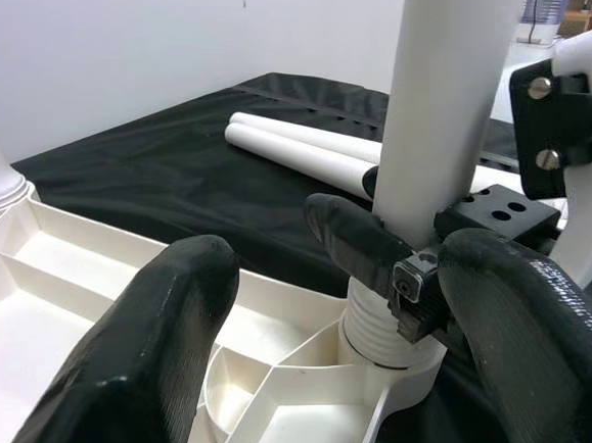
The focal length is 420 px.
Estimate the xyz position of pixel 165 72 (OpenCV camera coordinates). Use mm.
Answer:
(-173, -198, 548)

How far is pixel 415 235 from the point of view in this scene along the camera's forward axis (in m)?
0.172

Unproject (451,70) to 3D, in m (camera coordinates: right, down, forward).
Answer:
(0.053, -0.051, 0.138)

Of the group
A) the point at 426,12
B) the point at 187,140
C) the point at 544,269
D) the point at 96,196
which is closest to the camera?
the point at 544,269

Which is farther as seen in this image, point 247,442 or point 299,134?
point 299,134

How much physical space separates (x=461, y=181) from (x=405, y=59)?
0.051 m

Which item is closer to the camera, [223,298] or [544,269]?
[544,269]

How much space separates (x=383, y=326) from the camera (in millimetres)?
189

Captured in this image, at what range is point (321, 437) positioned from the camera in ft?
0.617

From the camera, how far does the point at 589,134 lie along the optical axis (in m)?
0.116

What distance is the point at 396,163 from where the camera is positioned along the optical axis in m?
0.164

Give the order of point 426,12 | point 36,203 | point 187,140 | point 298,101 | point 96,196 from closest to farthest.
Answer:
1. point 426,12
2. point 36,203
3. point 96,196
4. point 187,140
5. point 298,101

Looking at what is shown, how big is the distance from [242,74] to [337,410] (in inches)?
23.00

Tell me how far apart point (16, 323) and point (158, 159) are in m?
0.221

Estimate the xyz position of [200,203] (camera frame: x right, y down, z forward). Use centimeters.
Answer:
(-8.0, -1.5, 35.3)

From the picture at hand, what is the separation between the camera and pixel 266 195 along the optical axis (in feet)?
1.195

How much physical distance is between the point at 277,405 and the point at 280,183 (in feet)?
0.732

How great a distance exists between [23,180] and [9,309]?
0.104 m

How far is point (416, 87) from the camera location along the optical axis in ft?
0.481

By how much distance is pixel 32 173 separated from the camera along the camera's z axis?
0.401 m

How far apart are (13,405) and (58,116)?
35.6 centimetres

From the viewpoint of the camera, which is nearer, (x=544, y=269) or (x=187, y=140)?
(x=544, y=269)

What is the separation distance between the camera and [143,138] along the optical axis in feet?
1.547
